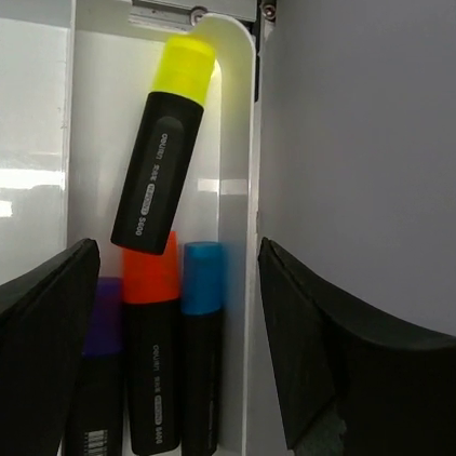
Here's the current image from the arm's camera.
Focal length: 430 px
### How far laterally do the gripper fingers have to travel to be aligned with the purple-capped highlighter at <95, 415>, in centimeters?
left: 3.8 cm

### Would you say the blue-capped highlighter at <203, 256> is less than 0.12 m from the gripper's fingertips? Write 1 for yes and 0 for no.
1

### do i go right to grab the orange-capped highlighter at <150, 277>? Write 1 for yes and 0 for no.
0

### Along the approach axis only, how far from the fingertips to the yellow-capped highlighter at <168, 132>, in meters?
0.061 m

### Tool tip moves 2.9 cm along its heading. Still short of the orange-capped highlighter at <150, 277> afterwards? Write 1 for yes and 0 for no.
0

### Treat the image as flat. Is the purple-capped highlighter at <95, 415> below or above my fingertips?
below

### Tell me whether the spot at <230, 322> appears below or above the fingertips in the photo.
below

